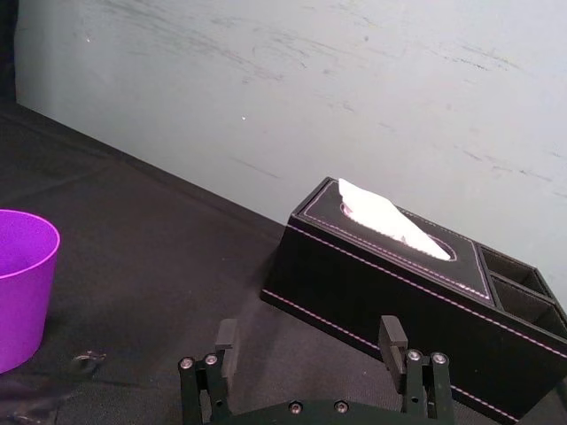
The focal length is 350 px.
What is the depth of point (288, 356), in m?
0.282
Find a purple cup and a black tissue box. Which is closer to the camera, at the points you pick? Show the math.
Purple cup: pixel (21, 284), depth ≈ 17.4 cm
Black tissue box: pixel (407, 269), depth ≈ 26.7 cm
Comparison: 17.4 < 26.7
Closer: purple cup
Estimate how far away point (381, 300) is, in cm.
28.5
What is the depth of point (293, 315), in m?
0.322
